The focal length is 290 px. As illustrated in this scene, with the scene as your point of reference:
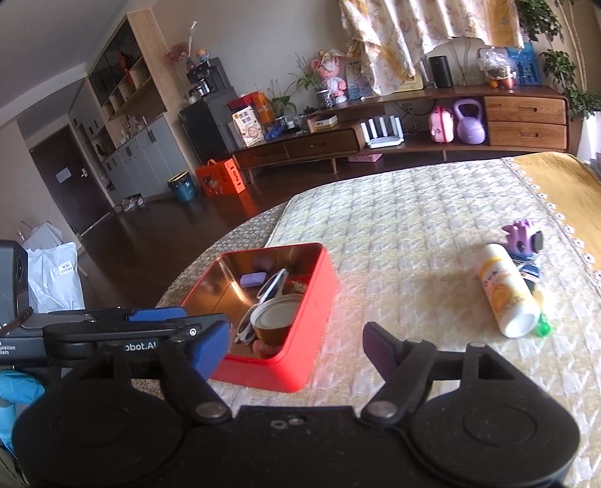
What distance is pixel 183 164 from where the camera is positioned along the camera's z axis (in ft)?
9.411

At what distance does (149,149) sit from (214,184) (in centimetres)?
126.2

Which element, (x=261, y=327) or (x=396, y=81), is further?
(x=396, y=81)

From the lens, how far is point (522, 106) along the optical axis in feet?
3.501

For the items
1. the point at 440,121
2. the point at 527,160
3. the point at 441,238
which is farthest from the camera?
the point at 440,121

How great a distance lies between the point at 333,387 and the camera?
0.267 metres

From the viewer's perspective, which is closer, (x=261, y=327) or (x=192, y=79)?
(x=261, y=327)

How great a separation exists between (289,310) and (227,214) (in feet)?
6.427

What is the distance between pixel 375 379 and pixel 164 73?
323.1 cm

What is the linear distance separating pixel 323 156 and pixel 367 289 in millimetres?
1765

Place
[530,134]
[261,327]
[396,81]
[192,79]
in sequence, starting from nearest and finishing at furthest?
1. [261,327]
2. [530,134]
3. [396,81]
4. [192,79]

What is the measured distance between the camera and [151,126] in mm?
2766

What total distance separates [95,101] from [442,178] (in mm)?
4566

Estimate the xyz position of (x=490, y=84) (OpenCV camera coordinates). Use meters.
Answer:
(1.102, -0.949, 1.230)

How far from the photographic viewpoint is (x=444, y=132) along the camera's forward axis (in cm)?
145.3

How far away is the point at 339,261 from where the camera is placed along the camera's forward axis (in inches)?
17.24

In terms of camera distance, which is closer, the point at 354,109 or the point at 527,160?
the point at 527,160

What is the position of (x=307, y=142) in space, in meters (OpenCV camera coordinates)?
(0.048, -0.725, 1.978)

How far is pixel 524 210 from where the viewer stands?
0.368 meters

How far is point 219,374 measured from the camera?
0.301 m

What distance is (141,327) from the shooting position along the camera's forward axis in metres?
0.150

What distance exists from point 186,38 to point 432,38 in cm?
222.0

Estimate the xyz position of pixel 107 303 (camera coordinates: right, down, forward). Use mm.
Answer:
(-1440, 430, 1791)
